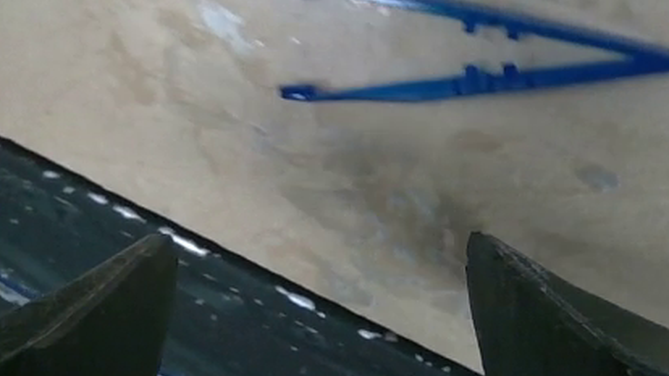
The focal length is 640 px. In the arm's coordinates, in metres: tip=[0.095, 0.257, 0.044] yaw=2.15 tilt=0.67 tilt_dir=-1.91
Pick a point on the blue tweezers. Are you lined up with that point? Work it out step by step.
Blue tweezers: at (643, 58)
Spot straight below the gripper: (376, 196)
Offset right in the picture ≈ 0.062 m
Offset up in the picture ≈ 0.043 m
Picture right, in the arm's axes = (cos(yaw), sin(yaw)) = (cos(2.15), sin(2.15)) = (-0.547, 0.837)
Picture up, in the arm's axes = (-sin(yaw), cos(yaw)) = (-0.837, -0.547)
Move = offset right × picture right + offset up × picture up = 0.062 × (-0.547, 0.837) + 0.043 × (-0.837, -0.547) = (-0.070, 0.028) m
Goal = tip + move = (0.095, 0.257) + (-0.070, 0.028) = (0.025, 0.285) m
Length of the move = √((-0.070)² + 0.028²) = 0.075 m
Lined up (within 0.02 m)? 0.075 ≥ 0.02, so no
